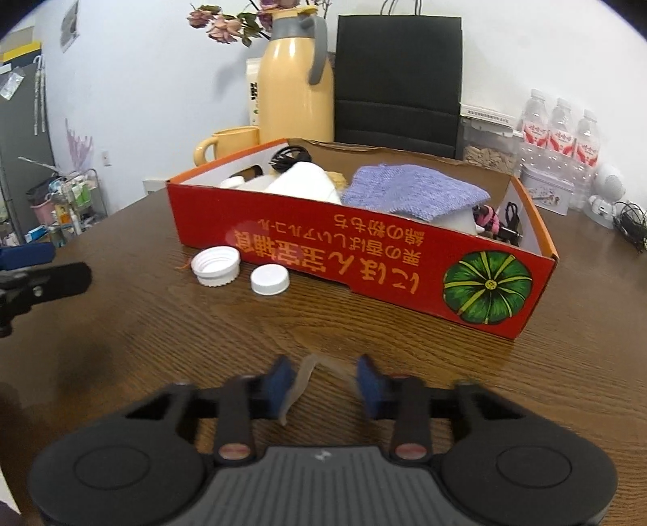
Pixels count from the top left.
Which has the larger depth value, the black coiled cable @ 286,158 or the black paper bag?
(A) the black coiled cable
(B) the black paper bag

(B)

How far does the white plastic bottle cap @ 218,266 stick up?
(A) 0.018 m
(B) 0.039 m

(A)

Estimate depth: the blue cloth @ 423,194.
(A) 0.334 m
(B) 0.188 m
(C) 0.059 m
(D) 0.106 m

(B)

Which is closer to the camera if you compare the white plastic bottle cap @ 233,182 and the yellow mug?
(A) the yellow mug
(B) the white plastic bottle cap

(B)

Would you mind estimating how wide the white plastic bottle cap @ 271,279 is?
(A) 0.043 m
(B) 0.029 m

(B)

